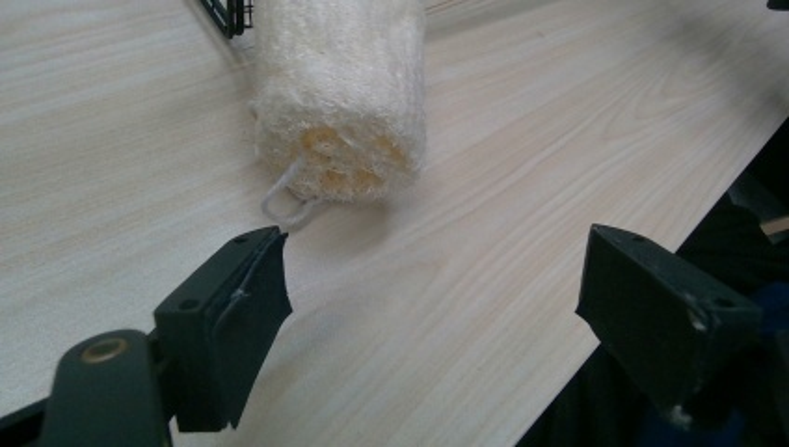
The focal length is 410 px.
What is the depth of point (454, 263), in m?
0.174
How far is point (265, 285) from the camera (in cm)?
8.6
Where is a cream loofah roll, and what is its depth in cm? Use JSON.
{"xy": [337, 99], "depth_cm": 12.4}
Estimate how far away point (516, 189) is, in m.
0.202
